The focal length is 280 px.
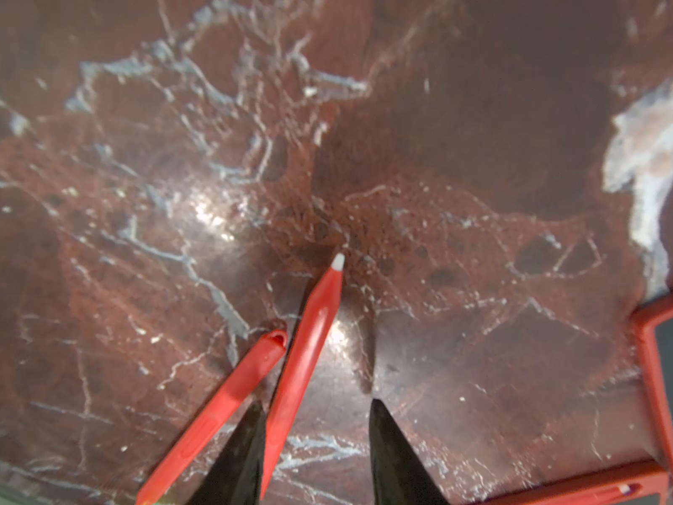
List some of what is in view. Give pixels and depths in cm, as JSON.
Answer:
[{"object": "white-tipped stylus", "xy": [306, 341], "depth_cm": 8.5}]

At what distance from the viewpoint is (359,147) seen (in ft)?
0.22

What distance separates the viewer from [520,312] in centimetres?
9.2

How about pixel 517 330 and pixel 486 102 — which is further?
pixel 517 330

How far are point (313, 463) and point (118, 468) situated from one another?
3.19 inches

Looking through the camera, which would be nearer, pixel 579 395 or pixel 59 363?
pixel 59 363

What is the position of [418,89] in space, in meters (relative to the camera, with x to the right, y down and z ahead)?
(0.018, -0.034, 0.064)

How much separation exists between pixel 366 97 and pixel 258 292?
55 mm

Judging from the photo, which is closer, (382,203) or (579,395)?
(382,203)

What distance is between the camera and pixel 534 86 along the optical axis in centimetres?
6.6

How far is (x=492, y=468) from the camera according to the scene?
126mm

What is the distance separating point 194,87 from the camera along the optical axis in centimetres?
5.9

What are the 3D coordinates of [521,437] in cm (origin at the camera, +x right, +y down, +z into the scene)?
(7.2, 6.8, 11.8)

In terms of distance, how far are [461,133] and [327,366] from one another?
0.245ft

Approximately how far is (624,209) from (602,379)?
6.1 centimetres

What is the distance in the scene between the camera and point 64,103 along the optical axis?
0.06 metres

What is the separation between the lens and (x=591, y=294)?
9.1 cm

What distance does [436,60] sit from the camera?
6.2 cm
